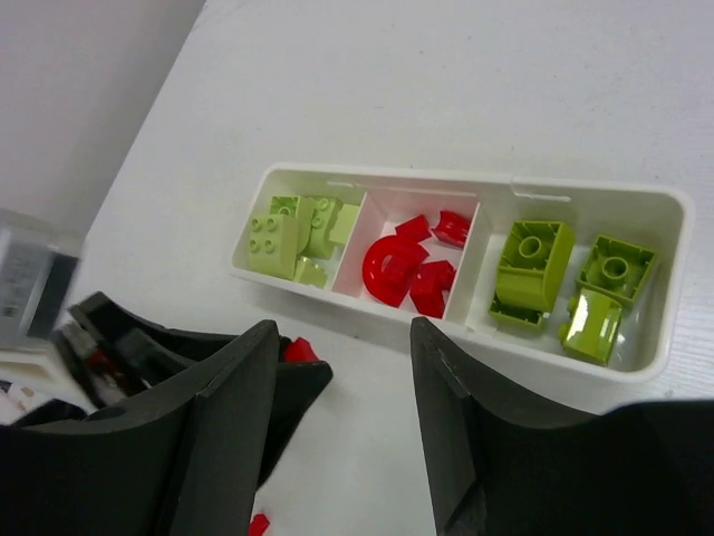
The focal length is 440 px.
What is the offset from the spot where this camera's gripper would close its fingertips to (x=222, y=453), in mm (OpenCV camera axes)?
(-22, 17, -62)

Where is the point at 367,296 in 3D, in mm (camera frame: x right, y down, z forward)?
(6, 19, 334)

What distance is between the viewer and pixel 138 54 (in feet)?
2.209

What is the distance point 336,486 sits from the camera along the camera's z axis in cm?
30.1

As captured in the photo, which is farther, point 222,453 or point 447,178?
point 447,178

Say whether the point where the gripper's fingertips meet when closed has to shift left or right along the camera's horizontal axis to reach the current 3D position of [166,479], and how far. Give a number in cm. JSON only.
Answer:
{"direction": "left", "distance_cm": 2.3}

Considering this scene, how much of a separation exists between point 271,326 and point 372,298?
0.199 m

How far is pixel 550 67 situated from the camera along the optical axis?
13.15 inches

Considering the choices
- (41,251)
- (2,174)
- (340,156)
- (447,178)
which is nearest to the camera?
(41,251)

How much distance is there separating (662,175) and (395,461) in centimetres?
24.6

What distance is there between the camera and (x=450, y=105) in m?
0.368

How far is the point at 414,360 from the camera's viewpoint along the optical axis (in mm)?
134

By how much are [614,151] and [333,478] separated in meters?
0.291

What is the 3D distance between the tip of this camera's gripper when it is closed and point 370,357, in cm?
17.9

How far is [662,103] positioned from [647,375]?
0.647 ft

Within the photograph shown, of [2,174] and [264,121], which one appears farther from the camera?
[2,174]

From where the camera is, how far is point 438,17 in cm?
41.1

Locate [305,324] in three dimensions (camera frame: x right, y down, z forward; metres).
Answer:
(-0.044, 0.043, 0.361)

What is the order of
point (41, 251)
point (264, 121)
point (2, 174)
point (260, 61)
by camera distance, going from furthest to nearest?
point (2, 174) > point (260, 61) > point (264, 121) > point (41, 251)

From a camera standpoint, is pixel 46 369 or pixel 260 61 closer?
pixel 46 369

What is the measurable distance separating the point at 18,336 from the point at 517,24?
0.400 metres

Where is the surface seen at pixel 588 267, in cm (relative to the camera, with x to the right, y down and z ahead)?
(13.4, -0.2, 25.5)

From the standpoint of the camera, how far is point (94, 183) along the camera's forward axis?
25.87 inches

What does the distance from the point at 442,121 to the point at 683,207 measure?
0.205 meters

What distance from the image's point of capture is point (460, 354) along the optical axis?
10.6 cm

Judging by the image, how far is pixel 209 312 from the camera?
421 mm

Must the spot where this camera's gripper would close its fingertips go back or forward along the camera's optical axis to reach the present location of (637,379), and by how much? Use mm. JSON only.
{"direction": "forward", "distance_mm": 40}
